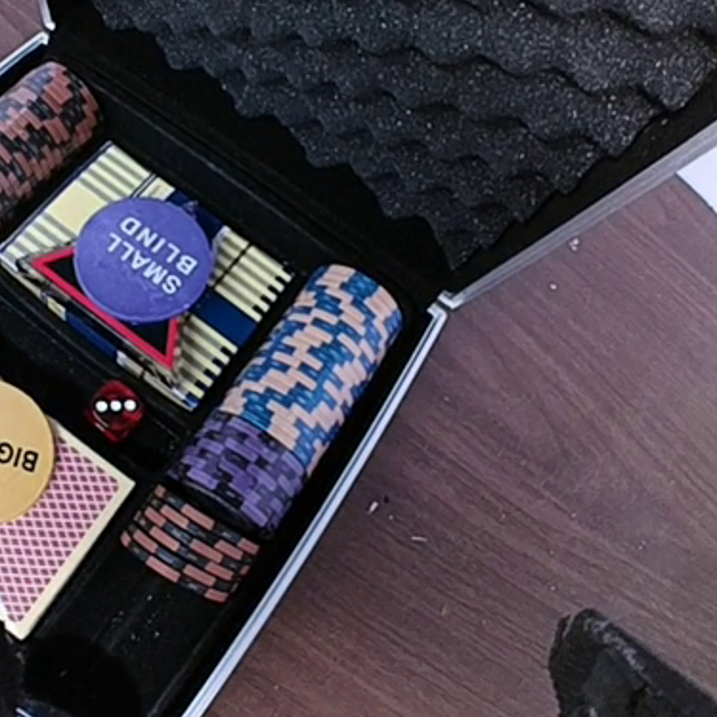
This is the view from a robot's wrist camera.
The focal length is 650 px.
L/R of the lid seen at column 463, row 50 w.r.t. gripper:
Right
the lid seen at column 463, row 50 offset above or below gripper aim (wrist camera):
Up 8.8 centimeters
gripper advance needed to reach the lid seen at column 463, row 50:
10.4 centimeters
